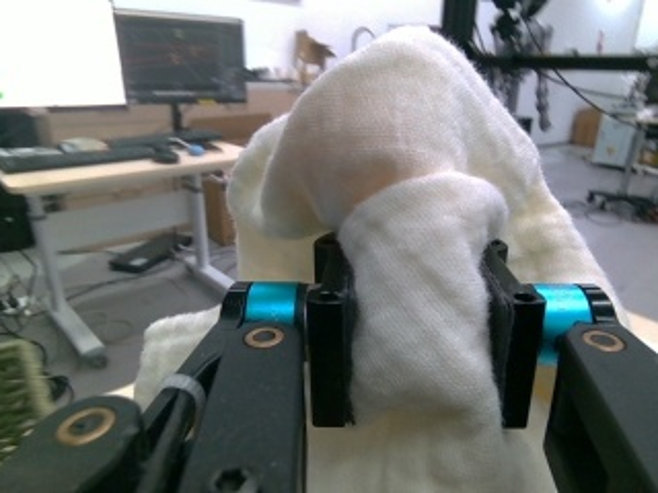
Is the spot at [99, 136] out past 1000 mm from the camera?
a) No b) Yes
b) Yes
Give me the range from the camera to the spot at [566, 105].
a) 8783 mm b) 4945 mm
b) 4945 mm
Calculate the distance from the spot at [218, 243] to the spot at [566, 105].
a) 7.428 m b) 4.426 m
b) 4.426 m
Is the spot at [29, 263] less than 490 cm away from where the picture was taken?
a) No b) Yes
b) Yes
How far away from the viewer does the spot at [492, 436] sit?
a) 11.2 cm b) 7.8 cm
b) 7.8 cm
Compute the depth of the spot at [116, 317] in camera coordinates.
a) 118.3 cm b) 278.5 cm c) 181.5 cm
c) 181.5 cm
